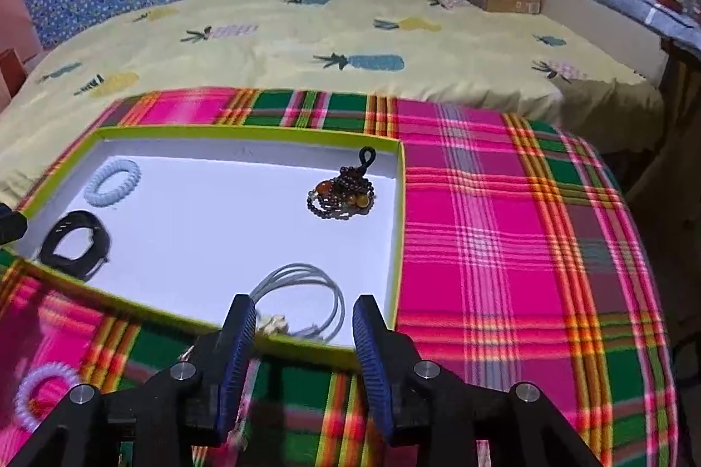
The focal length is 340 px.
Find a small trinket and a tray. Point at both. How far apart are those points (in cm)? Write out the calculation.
Small trinket: pixel (342, 196), depth ≈ 21.8 cm
Tray: pixel (215, 211), depth ≈ 23.5 cm
Gap in the image plane ≈ 8.7 cm
Depth gap = 23.5 − 21.8 = 1.7 cm
Distance = √(gap in the image plane² + depth gap²) = √(8.7² + 1.7²) = 8.9 cm
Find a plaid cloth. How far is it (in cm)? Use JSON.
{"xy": [521, 229], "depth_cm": 20.6}
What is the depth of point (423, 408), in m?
0.067
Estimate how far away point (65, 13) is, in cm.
95.2
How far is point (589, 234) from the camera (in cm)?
19.4
